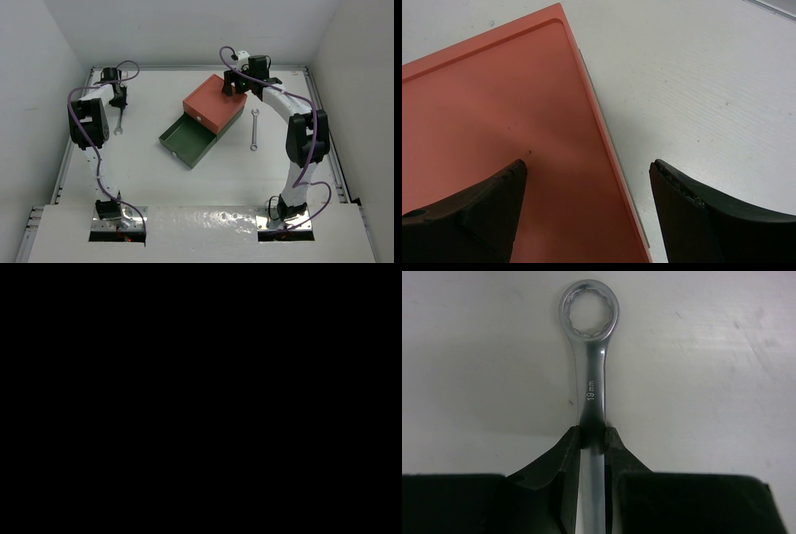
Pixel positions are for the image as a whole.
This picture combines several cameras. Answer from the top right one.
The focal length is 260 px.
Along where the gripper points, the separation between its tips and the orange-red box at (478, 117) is 0.027 m.
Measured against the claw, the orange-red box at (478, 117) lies left.
